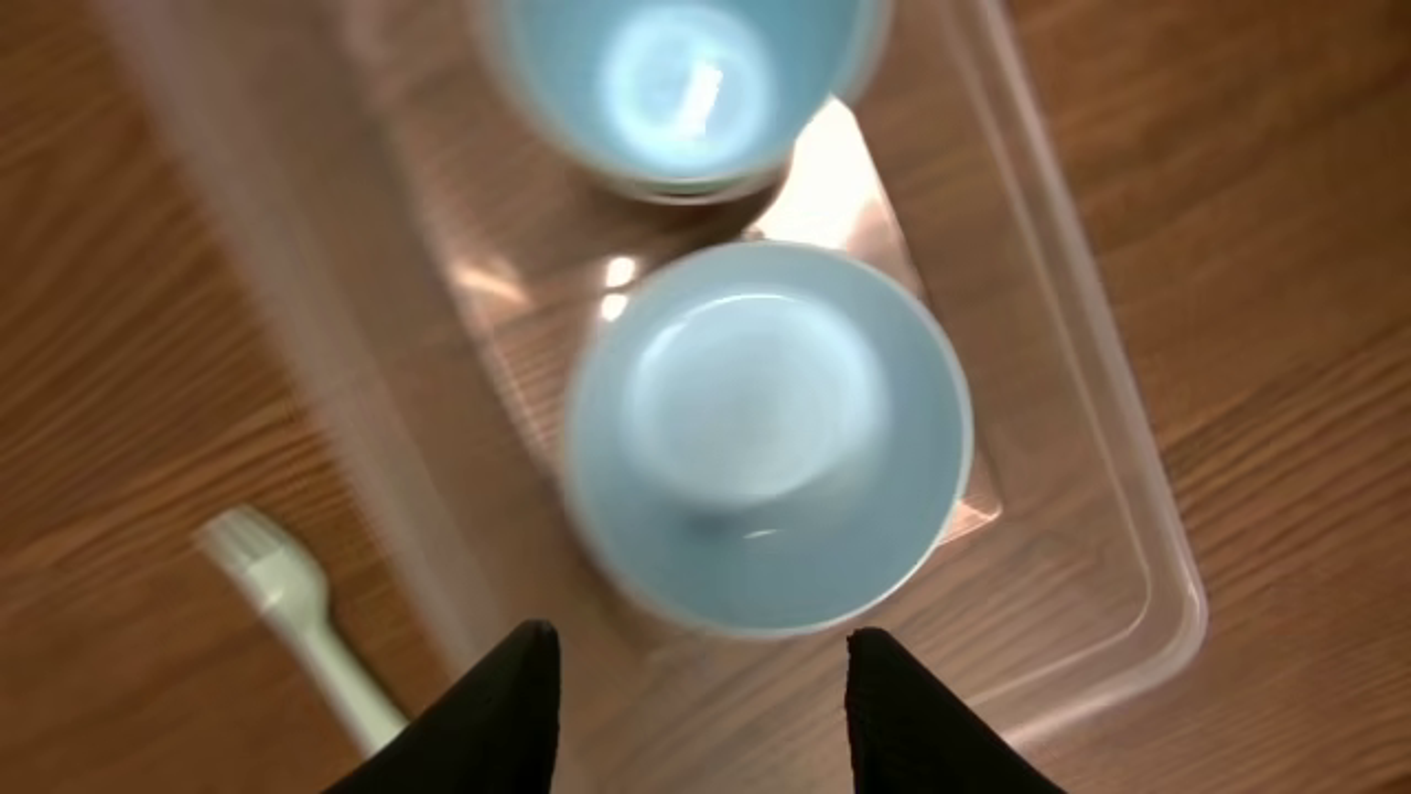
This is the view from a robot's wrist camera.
Measure the width of the blue bowl at x=772, y=428 from the image.
(A) 121 mm (B) 30 mm (C) 60 mm (D) 15 mm
=> (A)
What's the camera depth reading for the blue bowl at x=772, y=428?
(A) 1191 mm (B) 548 mm (C) 252 mm (D) 2590 mm
=> (C)
Need depth of the cup at x=673, y=89 from the camera.
(A) 216 mm (B) 338 mm (C) 529 mm (D) 138 mm
=> (A)
